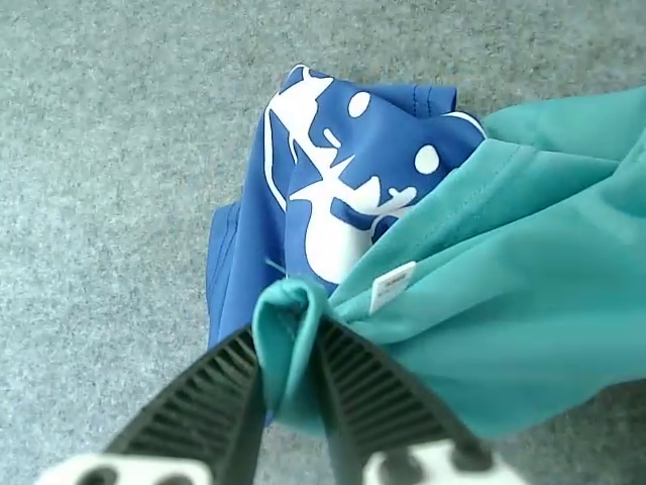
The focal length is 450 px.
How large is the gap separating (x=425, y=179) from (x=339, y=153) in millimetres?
37

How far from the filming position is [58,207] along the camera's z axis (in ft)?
1.043

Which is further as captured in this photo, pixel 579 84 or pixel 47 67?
pixel 47 67

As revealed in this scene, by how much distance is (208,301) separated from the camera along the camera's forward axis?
263 millimetres

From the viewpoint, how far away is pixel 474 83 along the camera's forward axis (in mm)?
259

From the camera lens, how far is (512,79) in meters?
0.254

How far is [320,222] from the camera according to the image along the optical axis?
0.177 meters

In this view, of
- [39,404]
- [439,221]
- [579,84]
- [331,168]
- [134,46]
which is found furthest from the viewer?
[134,46]

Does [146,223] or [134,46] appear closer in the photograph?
[146,223]

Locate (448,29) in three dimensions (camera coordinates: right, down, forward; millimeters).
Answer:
(76, -127, 272)

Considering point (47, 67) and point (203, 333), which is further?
point (47, 67)

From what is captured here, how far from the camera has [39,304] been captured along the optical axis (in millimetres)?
302

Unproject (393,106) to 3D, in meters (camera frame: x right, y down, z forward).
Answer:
(0.029, -0.055, 0.182)

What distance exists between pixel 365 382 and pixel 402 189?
8.8 cm

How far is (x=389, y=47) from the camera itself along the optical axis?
28.0cm

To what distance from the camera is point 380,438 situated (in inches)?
3.35

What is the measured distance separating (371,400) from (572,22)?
0.257 metres

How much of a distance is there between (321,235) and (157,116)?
0.198 metres

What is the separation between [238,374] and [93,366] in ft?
0.716

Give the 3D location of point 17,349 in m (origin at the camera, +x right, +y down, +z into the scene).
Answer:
(-0.198, 0.069, 0.298)

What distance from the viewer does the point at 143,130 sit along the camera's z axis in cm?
31.5

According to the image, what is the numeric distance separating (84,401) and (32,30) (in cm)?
29.9

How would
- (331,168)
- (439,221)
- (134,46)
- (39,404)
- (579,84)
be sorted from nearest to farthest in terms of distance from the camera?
(439,221)
(331,168)
(579,84)
(39,404)
(134,46)
